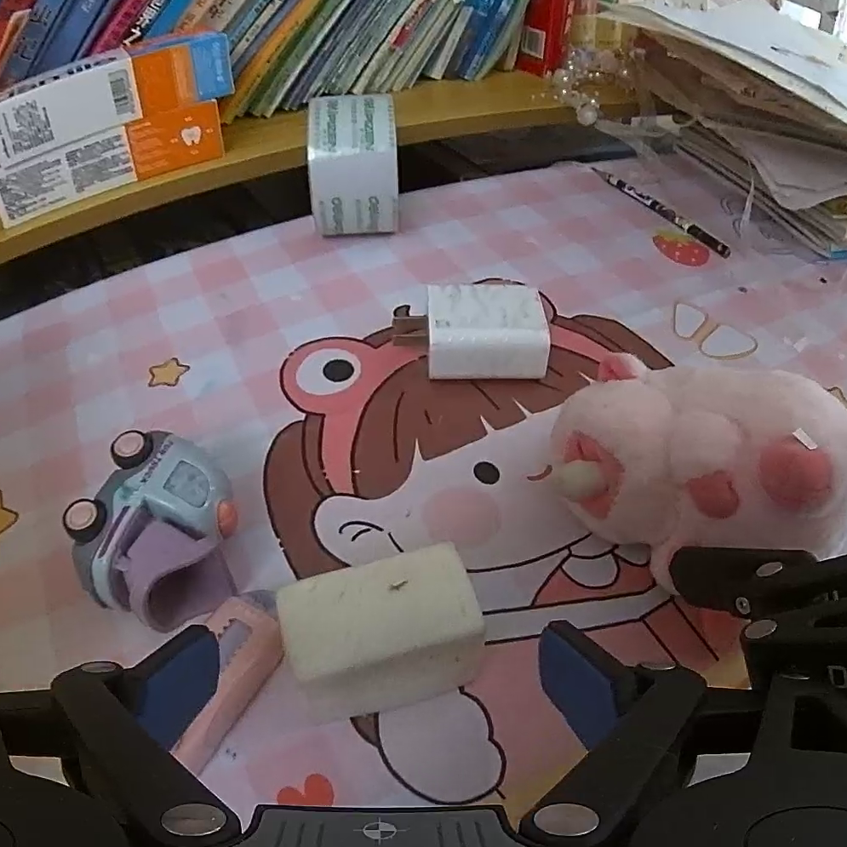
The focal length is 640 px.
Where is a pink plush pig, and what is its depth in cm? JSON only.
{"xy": [680, 455], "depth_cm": 17.3}
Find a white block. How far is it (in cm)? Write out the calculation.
Location: (392, 632)
Endpoints: (287, 659), (479, 610)
Span in pixels = √((479 - 287)² + (659 - 610)²) = 198 px
Physical span ≈ 5.1 cm
Distance from the camera = focal length · physical span / span in pixels = 640 · 5.1 / 198 = 16.5 cm
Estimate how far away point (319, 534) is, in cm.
22.5
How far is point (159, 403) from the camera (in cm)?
27.0
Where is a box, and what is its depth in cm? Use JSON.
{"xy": [108, 90], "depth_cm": 28.4}
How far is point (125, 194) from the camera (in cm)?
32.6
